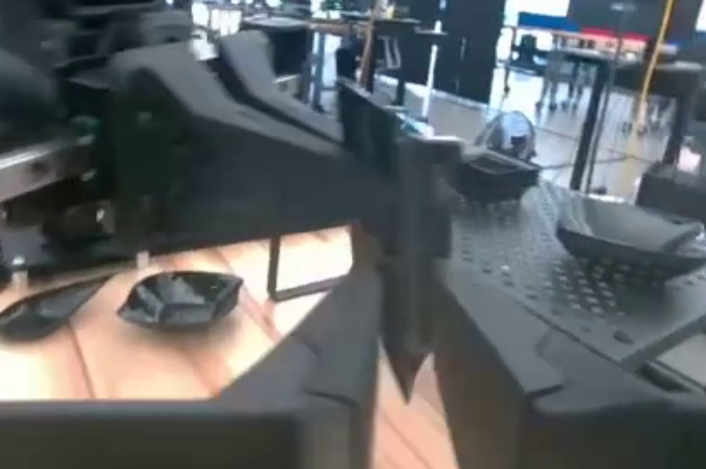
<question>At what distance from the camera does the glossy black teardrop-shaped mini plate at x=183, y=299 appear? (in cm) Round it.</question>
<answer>Roughly 46 cm</answer>
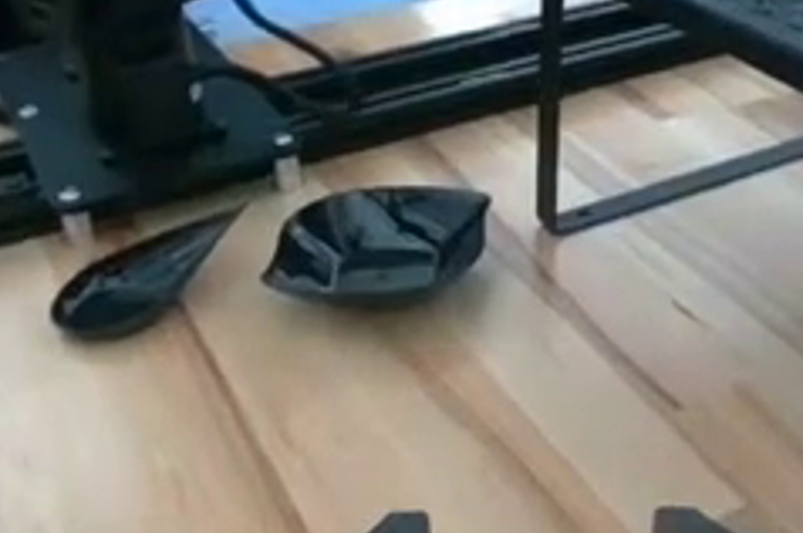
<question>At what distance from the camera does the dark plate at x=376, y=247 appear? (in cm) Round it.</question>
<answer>Roughly 46 cm</answer>
